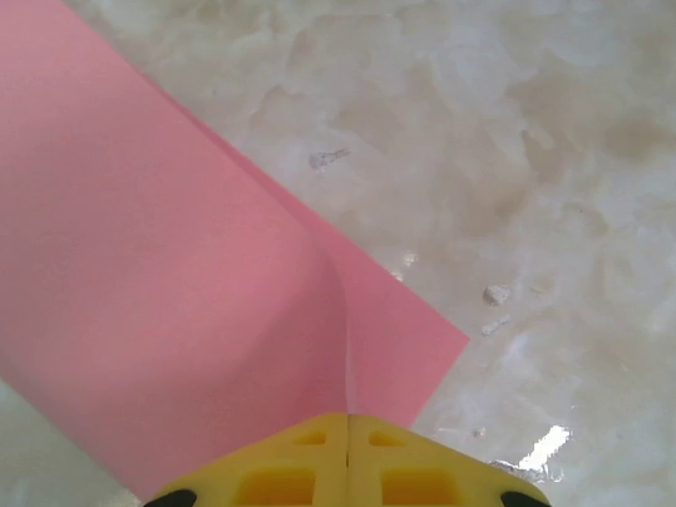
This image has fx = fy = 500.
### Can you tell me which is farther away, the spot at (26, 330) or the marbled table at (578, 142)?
The marbled table at (578, 142).

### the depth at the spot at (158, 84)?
16.3 centimetres.

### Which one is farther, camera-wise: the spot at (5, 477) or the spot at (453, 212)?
The spot at (453, 212).

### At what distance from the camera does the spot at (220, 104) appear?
16.4 centimetres.

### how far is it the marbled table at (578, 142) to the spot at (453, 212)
5.7 centimetres.

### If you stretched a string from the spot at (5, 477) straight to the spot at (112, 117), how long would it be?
10.8 centimetres.

